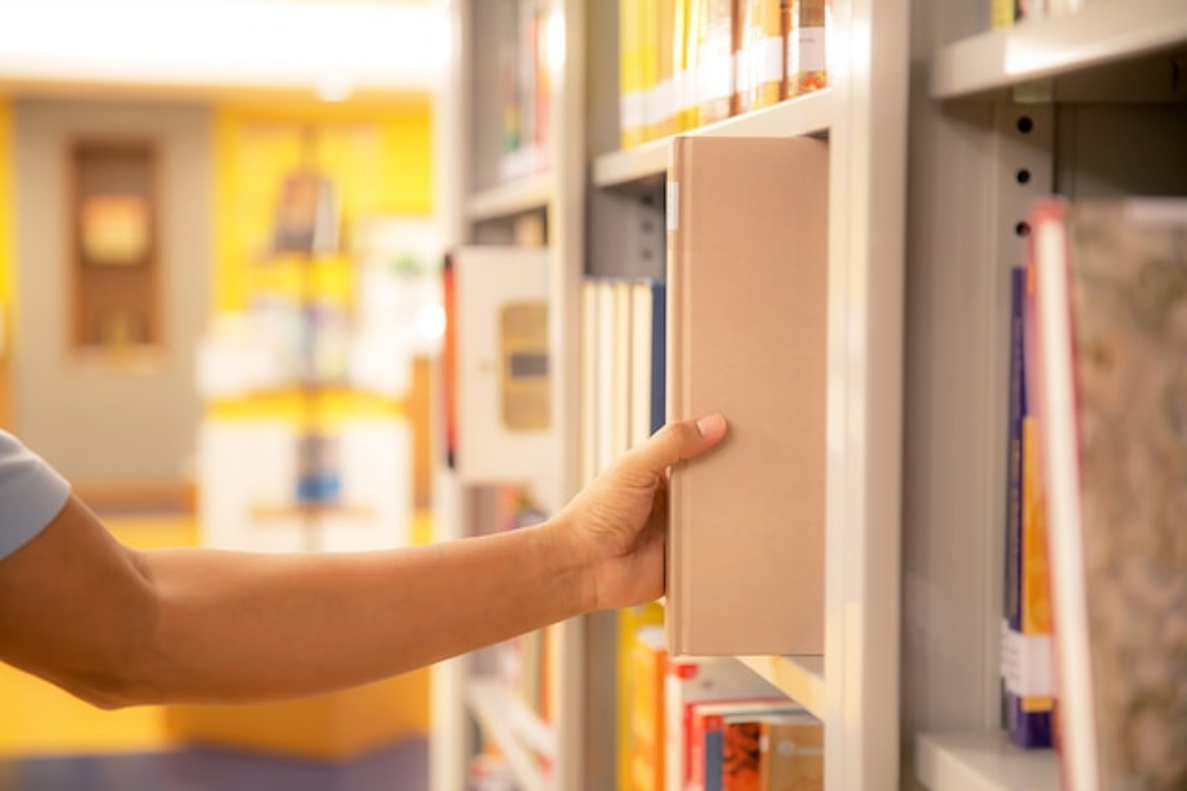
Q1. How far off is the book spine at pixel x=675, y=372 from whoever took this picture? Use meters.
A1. roughly 1.215 meters

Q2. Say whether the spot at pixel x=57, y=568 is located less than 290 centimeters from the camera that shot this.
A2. yes

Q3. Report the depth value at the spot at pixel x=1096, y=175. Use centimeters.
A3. roughly 114.3 centimeters

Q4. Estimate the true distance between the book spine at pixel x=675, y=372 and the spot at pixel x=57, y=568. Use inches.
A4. roughly 14.0 inches

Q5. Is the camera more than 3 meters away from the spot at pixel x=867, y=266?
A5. no

